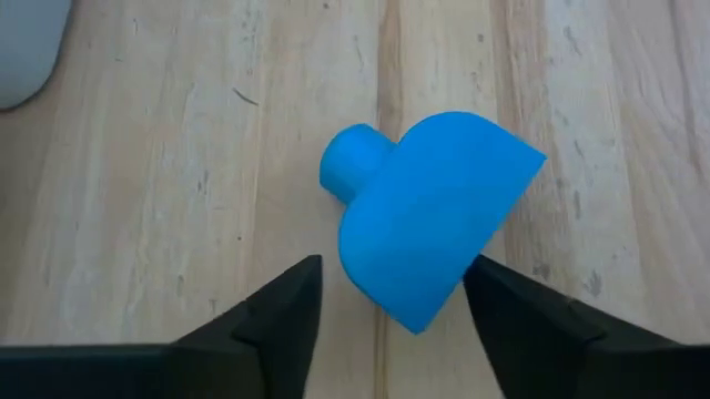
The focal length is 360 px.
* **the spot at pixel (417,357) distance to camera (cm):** 12.8
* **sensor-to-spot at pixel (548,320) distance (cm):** 6.6
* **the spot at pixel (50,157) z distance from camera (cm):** 15.4
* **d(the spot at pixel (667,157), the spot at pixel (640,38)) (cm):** 5.4
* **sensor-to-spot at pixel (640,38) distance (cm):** 15.1
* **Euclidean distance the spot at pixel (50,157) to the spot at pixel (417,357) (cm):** 17.3
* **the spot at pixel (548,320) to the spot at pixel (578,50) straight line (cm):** 13.6
